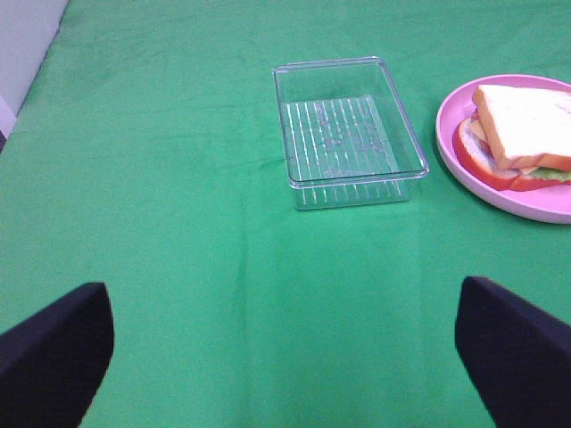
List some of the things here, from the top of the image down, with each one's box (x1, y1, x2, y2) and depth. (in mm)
- clear plastic container: [273, 57, 428, 210]; 512 mm
- pink plate: [435, 74, 571, 224]; 440 mm
- sandwich: [452, 85, 571, 191]; 440 mm

